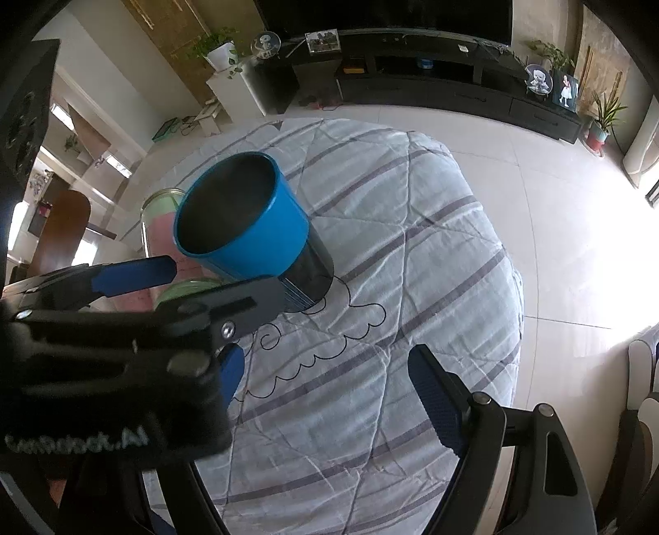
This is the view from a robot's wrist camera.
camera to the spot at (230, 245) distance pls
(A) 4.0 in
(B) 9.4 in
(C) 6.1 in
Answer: (A) 4.0 in
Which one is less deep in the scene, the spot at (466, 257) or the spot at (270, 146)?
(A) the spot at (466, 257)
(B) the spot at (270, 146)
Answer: (A) the spot at (466, 257)
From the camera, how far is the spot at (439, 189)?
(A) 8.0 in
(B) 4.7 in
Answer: (A) 8.0 in
